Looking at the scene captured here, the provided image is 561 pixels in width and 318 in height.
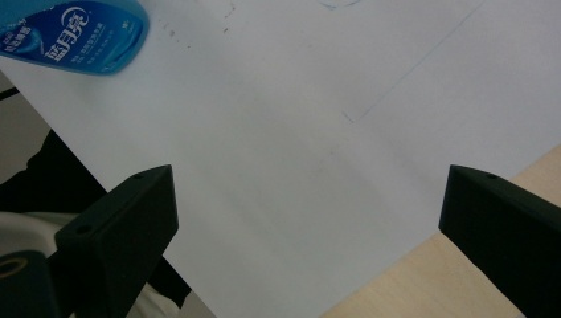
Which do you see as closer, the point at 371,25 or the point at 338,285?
the point at 371,25

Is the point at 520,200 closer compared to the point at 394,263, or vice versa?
the point at 520,200

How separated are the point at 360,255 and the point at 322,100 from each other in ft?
0.579

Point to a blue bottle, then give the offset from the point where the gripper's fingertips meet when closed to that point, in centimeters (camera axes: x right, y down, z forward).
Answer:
[80,36], offset (-19.2, -11.9, 14.9)

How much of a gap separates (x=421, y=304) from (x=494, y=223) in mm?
322

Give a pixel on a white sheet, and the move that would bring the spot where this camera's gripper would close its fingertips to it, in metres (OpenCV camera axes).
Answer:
[298, 133], offset (0.011, -0.034, 0.203)

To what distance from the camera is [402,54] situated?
286 mm

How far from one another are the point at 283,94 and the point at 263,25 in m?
0.076

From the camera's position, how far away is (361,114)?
30.0cm

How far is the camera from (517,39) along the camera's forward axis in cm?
26.6

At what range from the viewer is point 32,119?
0.744m

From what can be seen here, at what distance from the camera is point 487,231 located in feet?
0.253

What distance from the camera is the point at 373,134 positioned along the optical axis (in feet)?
0.987

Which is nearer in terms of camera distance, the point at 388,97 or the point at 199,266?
the point at 388,97

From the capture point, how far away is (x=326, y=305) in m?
0.339

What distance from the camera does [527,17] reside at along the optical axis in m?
0.263

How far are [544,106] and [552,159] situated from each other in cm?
5.4

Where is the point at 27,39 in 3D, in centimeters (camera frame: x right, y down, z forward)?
(-20.2, -9.6, 22.9)

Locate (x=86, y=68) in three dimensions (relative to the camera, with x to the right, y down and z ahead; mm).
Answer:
(-202, -94, 298)
